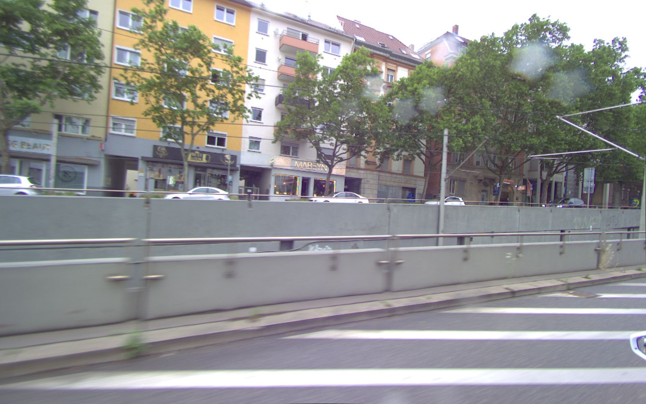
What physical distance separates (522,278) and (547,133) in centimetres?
3782

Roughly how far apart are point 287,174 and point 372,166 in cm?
976

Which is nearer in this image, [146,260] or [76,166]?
[146,260]

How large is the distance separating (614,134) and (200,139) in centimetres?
4669

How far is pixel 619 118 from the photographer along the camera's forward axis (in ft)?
121

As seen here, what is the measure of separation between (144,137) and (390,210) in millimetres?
22833

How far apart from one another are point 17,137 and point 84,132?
4.12 meters

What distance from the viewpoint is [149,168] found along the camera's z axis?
1110 inches

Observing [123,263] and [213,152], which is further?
[213,152]

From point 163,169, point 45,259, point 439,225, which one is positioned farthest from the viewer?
point 163,169

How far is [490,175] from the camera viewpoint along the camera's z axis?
44.8 meters

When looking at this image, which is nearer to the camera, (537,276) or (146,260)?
(537,276)

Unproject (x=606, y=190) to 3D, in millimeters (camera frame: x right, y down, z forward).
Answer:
(50527, -2409, 59584)

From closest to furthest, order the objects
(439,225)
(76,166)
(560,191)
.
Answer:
(439,225) < (76,166) < (560,191)

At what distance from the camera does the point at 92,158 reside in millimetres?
26329

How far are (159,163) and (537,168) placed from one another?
5069 cm

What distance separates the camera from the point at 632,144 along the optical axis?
42.8 m

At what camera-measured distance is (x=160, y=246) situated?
11.1m

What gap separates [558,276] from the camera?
682 centimetres

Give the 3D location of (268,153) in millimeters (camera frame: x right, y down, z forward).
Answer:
(-5574, -4831, 32509)

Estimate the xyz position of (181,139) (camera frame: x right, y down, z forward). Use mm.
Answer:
(-10893, -4705, 25107)

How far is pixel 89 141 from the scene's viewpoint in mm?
26425

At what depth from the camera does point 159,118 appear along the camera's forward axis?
2313 centimetres
